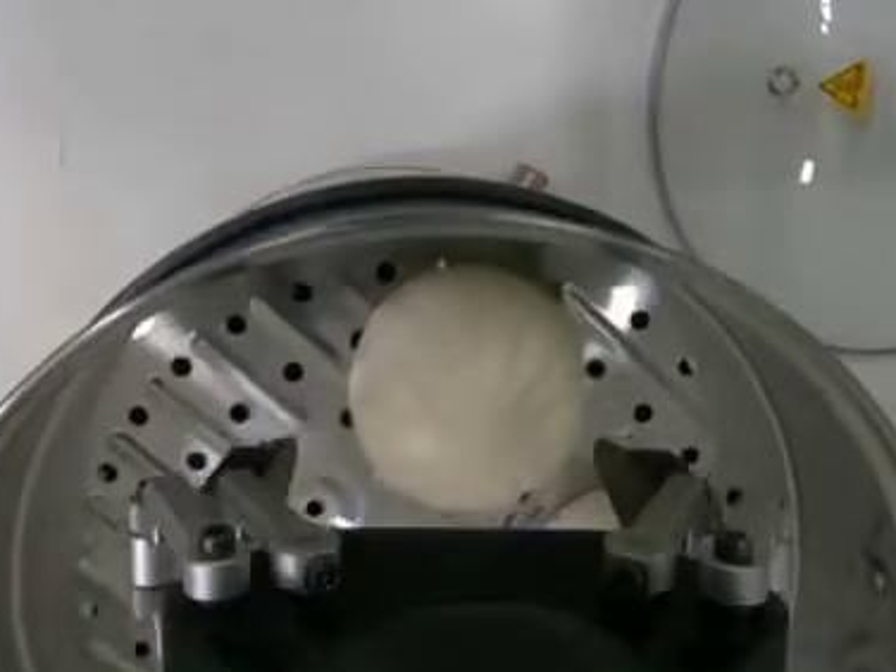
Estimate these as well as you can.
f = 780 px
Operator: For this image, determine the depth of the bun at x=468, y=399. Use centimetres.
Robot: Roughly 23.2 centimetres from the viewpoint.
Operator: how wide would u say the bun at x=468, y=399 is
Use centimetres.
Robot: Somewhere near 7.8 centimetres.
